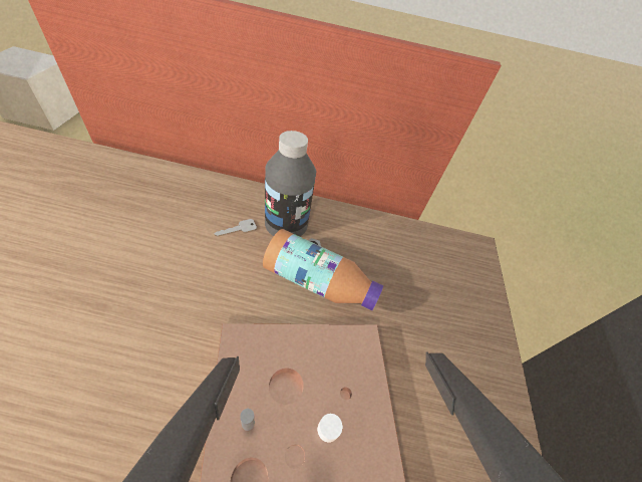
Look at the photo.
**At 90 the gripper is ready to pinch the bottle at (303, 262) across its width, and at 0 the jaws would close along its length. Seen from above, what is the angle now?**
26 degrees

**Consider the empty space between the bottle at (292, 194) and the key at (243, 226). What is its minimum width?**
12 millimetres

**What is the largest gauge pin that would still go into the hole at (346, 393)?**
11 millimetres

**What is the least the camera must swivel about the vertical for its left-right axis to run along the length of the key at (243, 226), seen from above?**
27 degrees

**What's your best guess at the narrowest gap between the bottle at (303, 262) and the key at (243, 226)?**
47 millimetres

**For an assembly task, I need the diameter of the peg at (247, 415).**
10 millimetres

